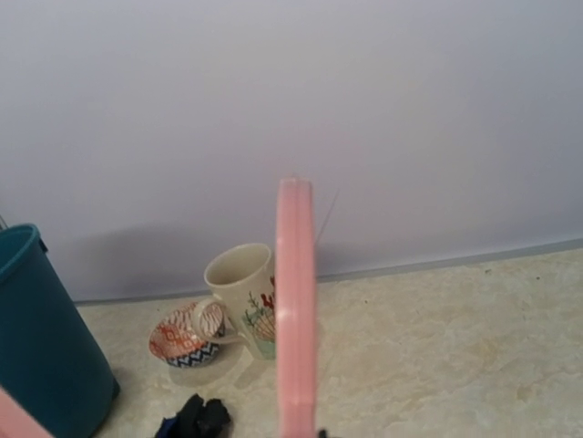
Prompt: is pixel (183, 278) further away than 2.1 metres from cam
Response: no

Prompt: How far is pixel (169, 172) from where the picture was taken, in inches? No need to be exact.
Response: around 29 inches

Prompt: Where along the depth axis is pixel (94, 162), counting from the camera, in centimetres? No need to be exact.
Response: around 77 centimetres

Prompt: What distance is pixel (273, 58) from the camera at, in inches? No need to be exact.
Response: around 24 inches

